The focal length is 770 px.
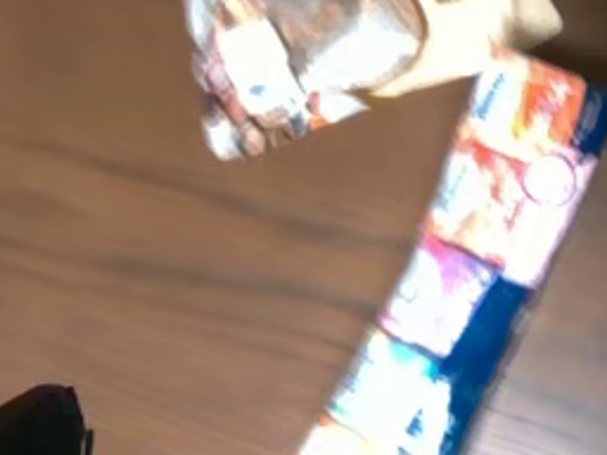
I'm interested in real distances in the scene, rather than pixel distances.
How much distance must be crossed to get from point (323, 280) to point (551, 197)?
0.160m

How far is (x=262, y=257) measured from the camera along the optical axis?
1.629 ft

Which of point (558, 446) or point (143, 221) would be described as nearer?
point (558, 446)

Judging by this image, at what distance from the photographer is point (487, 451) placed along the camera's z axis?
0.436 meters

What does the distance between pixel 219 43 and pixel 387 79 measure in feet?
0.351

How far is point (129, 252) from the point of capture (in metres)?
0.533

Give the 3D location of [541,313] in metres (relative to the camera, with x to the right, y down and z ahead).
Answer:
(0.135, 0.049, 0.429)

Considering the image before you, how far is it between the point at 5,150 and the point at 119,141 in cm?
9.4

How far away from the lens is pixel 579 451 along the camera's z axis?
0.417 meters

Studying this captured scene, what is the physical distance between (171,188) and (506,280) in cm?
24.3

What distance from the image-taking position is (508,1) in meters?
0.435

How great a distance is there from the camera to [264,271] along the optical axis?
49.5 centimetres

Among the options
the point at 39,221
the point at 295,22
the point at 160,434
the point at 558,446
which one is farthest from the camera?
the point at 39,221

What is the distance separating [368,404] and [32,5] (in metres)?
0.390

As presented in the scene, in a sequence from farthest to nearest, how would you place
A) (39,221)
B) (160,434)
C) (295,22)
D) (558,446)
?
1. (39,221)
2. (160,434)
3. (295,22)
4. (558,446)

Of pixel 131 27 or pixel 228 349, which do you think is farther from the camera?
pixel 131 27

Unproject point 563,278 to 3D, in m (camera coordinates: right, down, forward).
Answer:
(0.147, 0.029, 0.426)

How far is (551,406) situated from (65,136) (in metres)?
0.371

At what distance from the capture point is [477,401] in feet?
1.272

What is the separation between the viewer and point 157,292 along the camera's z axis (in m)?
0.522

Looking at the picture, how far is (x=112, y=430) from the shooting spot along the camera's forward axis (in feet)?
1.728

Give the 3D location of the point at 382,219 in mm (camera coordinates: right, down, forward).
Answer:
(49, -5, 468)
